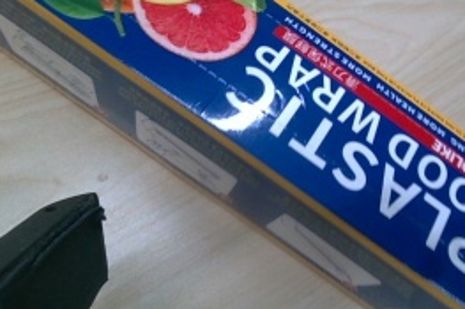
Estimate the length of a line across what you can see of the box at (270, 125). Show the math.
Actual size ≈ 6.6 cm
Endpoints: (219, 198), (333, 37)
Size in the image = √((333 − 219)² + (198 − 37)²) = 197 px
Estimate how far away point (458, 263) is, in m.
0.10
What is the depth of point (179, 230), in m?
0.14
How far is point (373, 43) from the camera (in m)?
0.19
